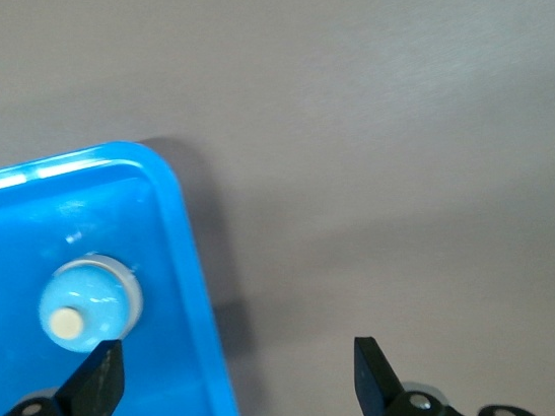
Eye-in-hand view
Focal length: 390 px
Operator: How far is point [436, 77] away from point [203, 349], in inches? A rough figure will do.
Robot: Around 9 inches.
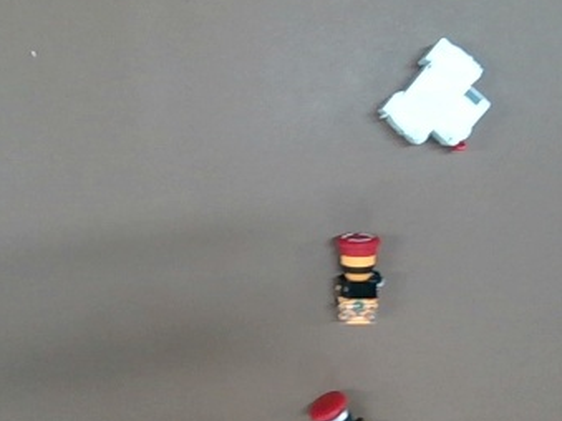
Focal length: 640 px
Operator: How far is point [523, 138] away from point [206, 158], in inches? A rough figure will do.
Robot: Around 11 inches.
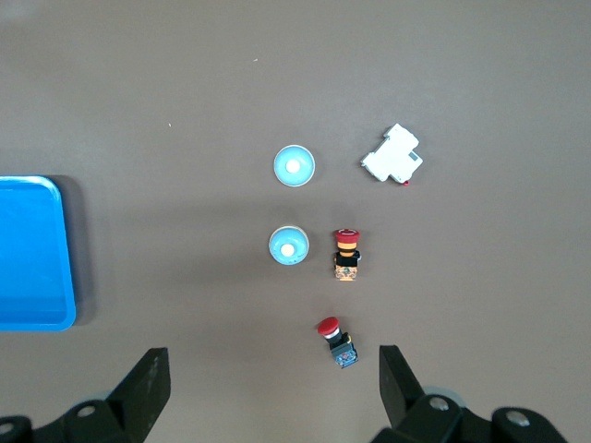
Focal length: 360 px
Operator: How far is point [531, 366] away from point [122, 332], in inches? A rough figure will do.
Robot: Around 28 inches.
